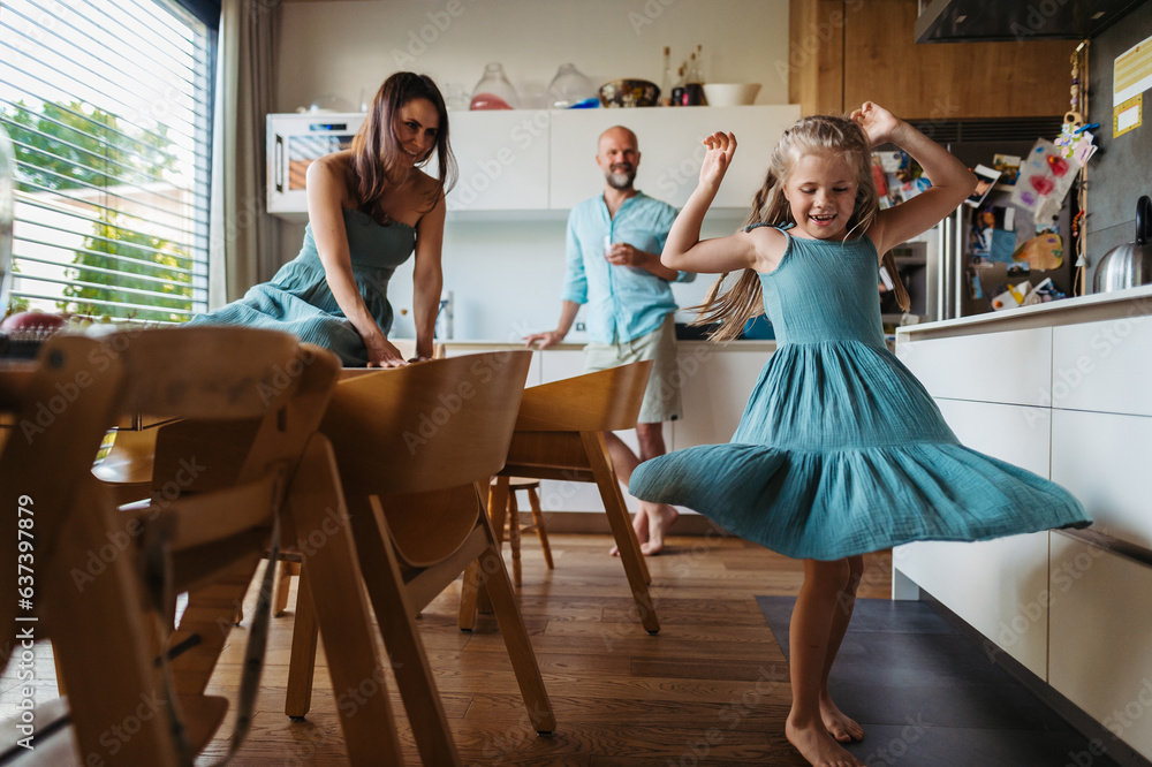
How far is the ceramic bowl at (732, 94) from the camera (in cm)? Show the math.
Edge pixels: (703, 89), (761, 88)
Physical size ~ 26.7 cm
Size in the image = sqrt((761 - 703)**2 + (89 - 88)**2) = 58 px
Focal length ~ 740 px
Distance = focal length * physical size / size in the image = 740 * 26.7 / 58 = 340.7 cm
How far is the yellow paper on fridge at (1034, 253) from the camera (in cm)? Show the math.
Edge pixels: (1012, 256), (1063, 255)
Physical size ~ 19.0 cm
Size in the image = sqrt((1063 - 1012)**2 + (256 - 255)**2) = 51 px
Distance = focal length * physical size / size in the image = 740 * 19.0 / 51 = 275.7 cm
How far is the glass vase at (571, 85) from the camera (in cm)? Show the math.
Edge pixels: (547, 91), (596, 91)
Physical size ~ 24.2 cm
Size in the image = 596 - 547 = 49 px
Distance = focal length * physical size / size in the image = 740 * 24.2 / 49 = 365.5 cm
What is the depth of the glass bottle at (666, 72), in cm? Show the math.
Edge pixels: (669, 47), (664, 106)
Physical size ~ 29.8 cm
Size in the image = sqrt((669 - 664)**2 + (106 - 47)**2) = 59 px
Distance = focal length * physical size / size in the image = 740 * 29.8 / 59 = 373.8 cm
